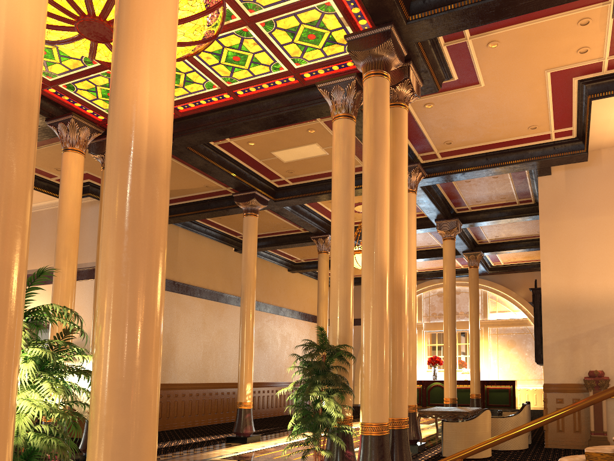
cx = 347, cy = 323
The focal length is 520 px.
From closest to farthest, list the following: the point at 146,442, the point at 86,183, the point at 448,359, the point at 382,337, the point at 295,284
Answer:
the point at 146,442 → the point at 382,337 → the point at 86,183 → the point at 448,359 → the point at 295,284

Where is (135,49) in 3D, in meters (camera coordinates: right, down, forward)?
(-1.20, -1.52, 2.89)

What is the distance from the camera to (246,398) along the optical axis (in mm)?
12041

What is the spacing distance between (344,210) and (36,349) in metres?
5.39

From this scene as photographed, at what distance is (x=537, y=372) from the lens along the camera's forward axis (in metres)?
21.6

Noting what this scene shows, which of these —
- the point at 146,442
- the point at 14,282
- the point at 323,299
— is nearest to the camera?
the point at 14,282

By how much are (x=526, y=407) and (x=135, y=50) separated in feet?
32.2

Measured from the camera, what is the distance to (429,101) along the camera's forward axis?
29.5 feet

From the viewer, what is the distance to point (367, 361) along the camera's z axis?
251 inches

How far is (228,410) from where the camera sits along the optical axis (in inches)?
693

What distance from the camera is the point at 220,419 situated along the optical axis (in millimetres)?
17241

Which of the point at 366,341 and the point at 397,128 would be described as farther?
the point at 397,128

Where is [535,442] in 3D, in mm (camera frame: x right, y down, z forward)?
(4294, 2708, 11857)

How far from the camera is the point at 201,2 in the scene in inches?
246

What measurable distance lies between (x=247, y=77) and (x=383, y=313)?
4.66 metres

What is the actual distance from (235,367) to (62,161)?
10169mm

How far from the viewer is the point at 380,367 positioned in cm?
634

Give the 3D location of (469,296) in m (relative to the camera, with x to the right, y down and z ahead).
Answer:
(4.28, -0.96, 18.41)

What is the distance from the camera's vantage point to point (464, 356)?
22835 mm

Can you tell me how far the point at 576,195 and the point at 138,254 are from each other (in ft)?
34.9

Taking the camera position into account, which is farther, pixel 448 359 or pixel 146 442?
pixel 448 359

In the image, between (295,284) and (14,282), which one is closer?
(14,282)

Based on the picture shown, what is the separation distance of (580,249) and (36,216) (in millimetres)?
14130
